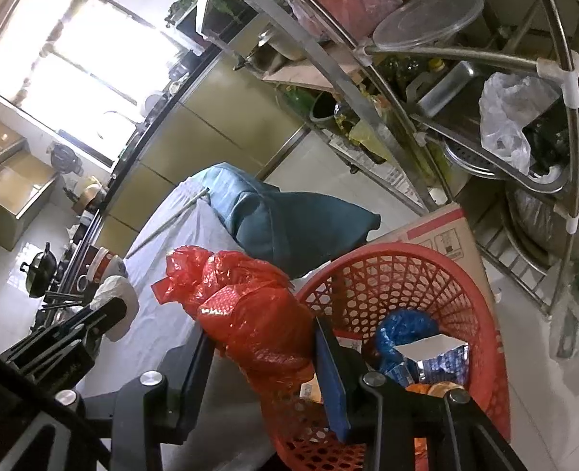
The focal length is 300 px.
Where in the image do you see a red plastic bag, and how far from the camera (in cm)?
[249,314], 10.0 cm

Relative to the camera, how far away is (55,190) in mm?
1887

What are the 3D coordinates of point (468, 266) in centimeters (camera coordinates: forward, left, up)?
(33.7, -23.8, -3.8)

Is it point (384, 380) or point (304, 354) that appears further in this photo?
point (304, 354)

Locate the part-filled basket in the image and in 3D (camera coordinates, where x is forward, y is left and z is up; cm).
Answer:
(421, 290), at (30.1, -14.8, -5.9)

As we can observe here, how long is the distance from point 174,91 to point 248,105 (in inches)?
17.57

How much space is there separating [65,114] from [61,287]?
5.171 feet

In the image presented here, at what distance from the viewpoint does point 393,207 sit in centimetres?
102.3

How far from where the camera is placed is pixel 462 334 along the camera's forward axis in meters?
0.256

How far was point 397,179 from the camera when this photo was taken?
0.808m

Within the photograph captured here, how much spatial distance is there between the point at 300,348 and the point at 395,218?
97.1cm

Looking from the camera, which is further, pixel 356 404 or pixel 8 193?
pixel 8 193

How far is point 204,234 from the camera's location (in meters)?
0.465

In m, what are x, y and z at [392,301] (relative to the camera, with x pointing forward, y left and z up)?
(0.345, -0.128, -0.080)

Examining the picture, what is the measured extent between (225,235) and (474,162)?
1.219ft

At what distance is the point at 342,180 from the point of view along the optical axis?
51.88 inches

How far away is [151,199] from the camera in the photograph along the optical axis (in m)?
1.697

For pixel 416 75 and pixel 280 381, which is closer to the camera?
pixel 280 381

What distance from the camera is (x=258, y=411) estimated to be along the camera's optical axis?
0.293 meters
